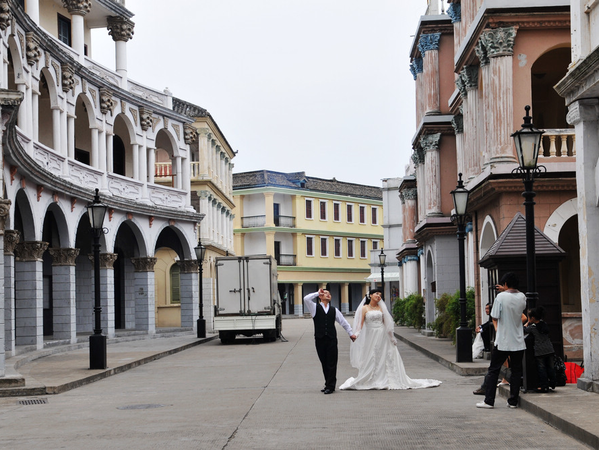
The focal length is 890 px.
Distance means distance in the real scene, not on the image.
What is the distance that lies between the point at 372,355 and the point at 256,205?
2489 inches

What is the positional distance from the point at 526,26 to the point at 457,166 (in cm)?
1176

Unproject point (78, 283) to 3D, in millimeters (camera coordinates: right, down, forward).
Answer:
(-8563, 2271, 34289)

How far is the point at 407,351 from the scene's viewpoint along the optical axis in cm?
2625

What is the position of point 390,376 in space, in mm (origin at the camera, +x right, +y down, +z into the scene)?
(1583, 2628, 15462)

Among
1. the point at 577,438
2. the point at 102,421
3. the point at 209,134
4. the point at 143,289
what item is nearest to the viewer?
the point at 577,438

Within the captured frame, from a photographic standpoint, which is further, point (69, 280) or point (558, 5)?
point (69, 280)

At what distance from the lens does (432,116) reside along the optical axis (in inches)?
1270

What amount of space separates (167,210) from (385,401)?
81.3 ft

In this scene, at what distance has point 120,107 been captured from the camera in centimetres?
3427

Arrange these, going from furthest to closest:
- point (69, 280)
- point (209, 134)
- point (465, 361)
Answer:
point (209, 134) > point (69, 280) > point (465, 361)

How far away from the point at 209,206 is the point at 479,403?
3891 centimetres

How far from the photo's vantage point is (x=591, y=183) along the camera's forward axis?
42.8 feet

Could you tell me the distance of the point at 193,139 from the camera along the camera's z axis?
131 feet

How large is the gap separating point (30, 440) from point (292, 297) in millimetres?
69103

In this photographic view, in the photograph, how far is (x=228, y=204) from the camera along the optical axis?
58.5 m

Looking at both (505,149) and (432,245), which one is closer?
(505,149)

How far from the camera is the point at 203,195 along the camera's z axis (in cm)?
4929

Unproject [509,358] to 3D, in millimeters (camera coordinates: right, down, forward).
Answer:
(2891, 1835, 12233)

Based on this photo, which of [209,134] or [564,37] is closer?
[564,37]

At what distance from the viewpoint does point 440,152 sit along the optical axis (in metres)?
32.3

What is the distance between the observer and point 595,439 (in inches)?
350

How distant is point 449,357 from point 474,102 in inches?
268
